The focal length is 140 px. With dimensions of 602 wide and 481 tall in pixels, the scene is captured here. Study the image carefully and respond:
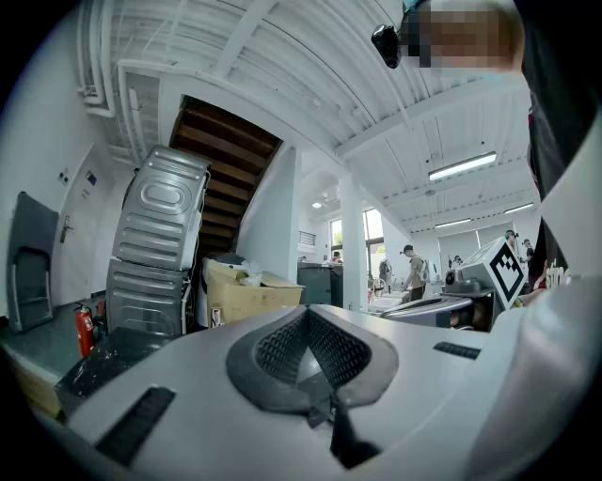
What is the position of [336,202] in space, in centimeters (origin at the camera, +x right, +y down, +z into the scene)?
(90.0, -96.7, 369.7)

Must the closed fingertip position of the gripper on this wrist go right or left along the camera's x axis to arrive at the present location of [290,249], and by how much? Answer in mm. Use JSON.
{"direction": "left", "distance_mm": 122}

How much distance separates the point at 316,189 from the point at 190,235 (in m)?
2.96

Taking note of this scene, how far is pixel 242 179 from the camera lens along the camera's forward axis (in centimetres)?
179.8

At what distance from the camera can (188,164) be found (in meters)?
0.81

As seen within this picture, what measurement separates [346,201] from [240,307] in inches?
72.42

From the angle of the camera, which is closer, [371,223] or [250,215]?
[250,215]

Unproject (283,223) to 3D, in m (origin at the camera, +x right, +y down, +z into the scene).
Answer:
(-0.197, -0.157, 1.444)

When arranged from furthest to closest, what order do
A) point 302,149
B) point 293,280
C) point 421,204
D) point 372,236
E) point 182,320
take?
point 372,236, point 421,204, point 302,149, point 293,280, point 182,320

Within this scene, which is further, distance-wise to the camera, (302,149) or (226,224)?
(226,224)

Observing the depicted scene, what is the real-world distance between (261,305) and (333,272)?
1.33 m

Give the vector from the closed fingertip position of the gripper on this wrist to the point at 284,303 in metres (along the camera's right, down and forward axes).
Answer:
(-0.126, 0.375, 0.760)

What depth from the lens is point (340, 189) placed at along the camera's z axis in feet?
6.90

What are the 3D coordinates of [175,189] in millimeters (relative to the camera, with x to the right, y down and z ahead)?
(-867, -335, 748)

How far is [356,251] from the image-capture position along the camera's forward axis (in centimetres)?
169.7

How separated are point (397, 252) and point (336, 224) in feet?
10.09

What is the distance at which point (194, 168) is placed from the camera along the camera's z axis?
2.760ft

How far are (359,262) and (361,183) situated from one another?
1.47m

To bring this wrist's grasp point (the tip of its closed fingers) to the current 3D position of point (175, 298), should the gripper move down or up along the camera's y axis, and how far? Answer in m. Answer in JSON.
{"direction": "down", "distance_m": 0.320}

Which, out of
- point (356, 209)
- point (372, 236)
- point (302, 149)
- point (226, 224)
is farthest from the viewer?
point (372, 236)

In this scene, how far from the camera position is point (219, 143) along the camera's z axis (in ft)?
4.51

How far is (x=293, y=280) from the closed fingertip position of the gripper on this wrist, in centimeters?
117.8

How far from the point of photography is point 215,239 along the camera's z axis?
2.45 meters

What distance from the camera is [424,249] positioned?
4857mm

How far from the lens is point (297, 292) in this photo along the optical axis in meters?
0.94

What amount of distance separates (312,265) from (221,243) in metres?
1.91

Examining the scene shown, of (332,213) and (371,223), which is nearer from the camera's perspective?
(332,213)
